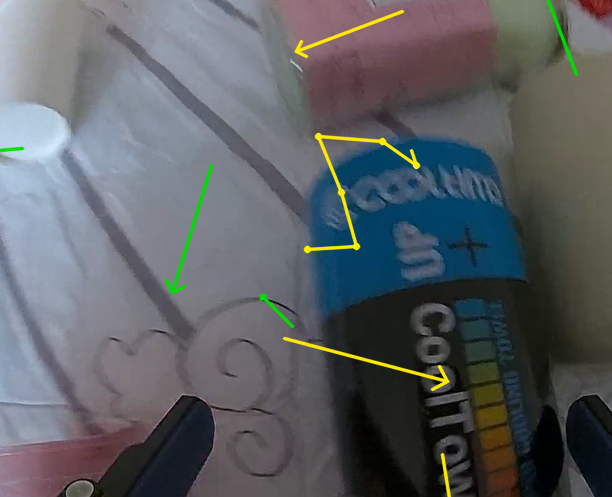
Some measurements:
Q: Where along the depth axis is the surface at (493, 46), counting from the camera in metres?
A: The surface at (493, 46) is at a depth of 0.154 metres.
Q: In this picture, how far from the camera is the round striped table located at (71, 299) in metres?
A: The round striped table located at (71, 299) is at a depth of 0.166 metres.
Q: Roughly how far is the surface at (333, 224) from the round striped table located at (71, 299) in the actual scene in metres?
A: Straight-line distance, the surface at (333, 224) to the round striped table located at (71, 299): 0.126 metres.
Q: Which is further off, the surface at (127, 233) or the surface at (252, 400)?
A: Of the surface at (127, 233) and the surface at (252, 400), the more distant from the viewpoint is the surface at (127, 233).
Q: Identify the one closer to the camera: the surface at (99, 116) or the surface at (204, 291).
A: In the comparison between the surface at (99, 116) and the surface at (204, 291), the closer to the camera is the surface at (204, 291).
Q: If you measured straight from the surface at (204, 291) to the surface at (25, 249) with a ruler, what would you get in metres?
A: The actual distance between the surface at (204, 291) and the surface at (25, 249) is close to 0.105 metres.
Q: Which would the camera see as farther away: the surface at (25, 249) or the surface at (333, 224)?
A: Between the surface at (333, 224) and the surface at (25, 249), the one that lies farther from the camera is the surface at (25, 249).
